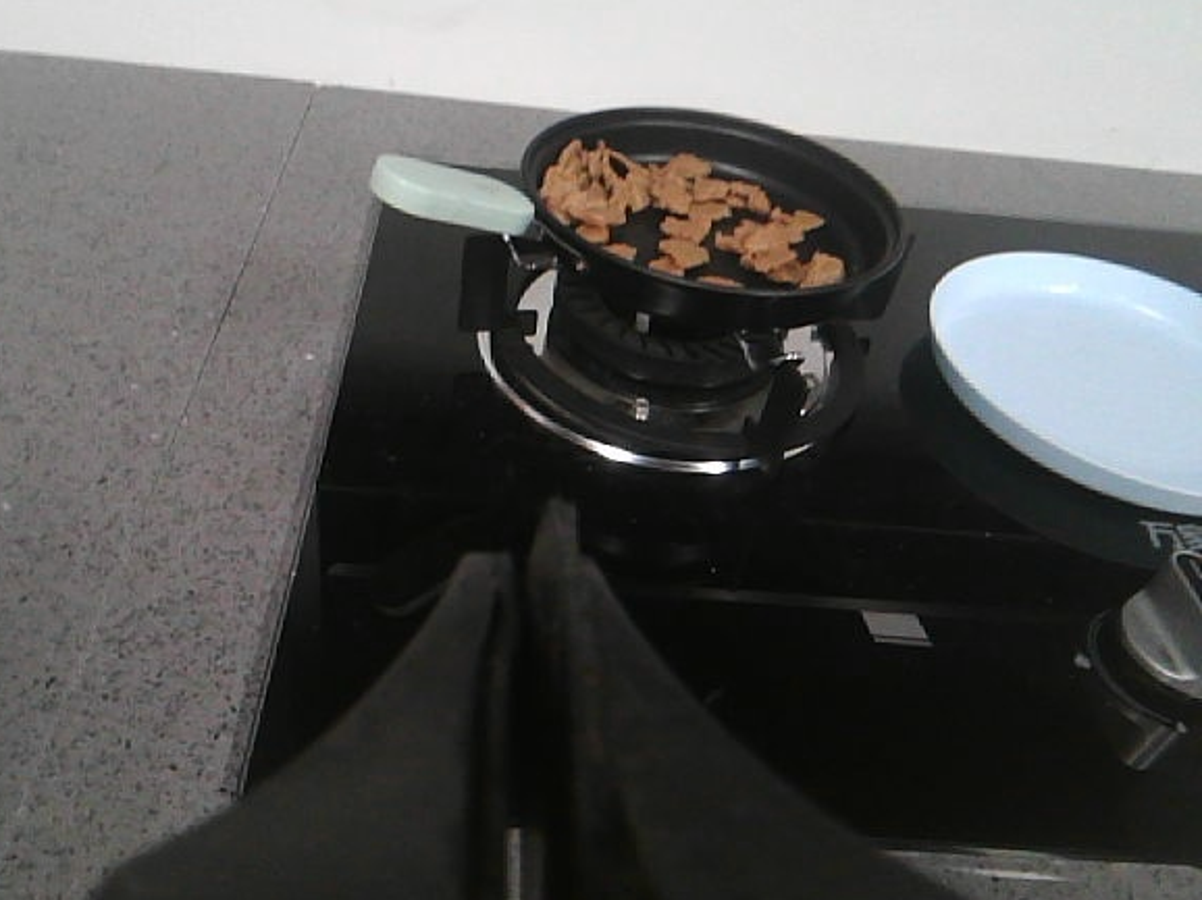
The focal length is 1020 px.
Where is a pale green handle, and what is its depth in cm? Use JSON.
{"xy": [433, 192], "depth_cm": 35.1}
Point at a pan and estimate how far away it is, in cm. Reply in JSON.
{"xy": [807, 177], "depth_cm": 48.3}
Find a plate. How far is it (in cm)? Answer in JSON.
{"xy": [1069, 354], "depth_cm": 50.8}
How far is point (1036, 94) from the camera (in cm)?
70.2
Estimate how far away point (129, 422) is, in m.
0.422
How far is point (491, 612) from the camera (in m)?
0.105
